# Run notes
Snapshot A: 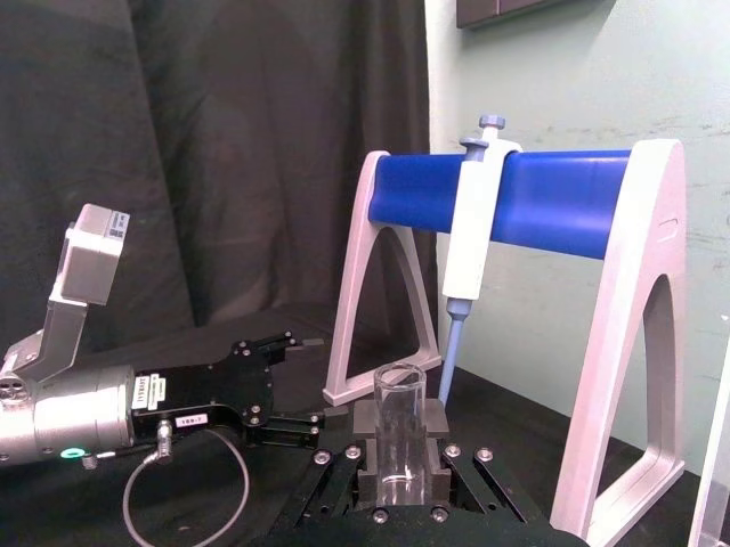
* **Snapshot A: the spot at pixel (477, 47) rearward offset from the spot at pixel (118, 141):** 146 millimetres
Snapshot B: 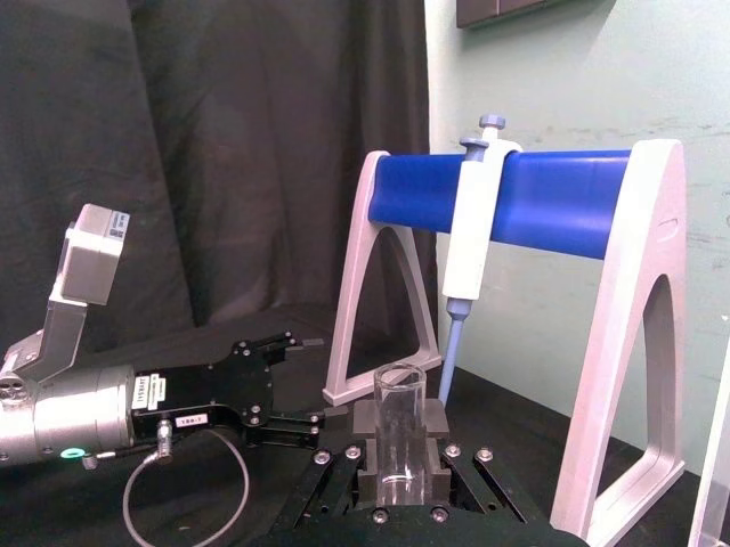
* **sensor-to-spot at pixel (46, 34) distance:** 551 millimetres
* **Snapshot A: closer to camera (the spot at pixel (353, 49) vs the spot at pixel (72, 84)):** the spot at pixel (72, 84)
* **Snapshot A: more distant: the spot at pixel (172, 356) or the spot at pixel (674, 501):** the spot at pixel (172, 356)
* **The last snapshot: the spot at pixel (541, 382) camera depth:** 848 millimetres
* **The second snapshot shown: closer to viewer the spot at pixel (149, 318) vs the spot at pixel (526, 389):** the spot at pixel (149, 318)
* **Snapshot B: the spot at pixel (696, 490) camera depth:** 371 millimetres
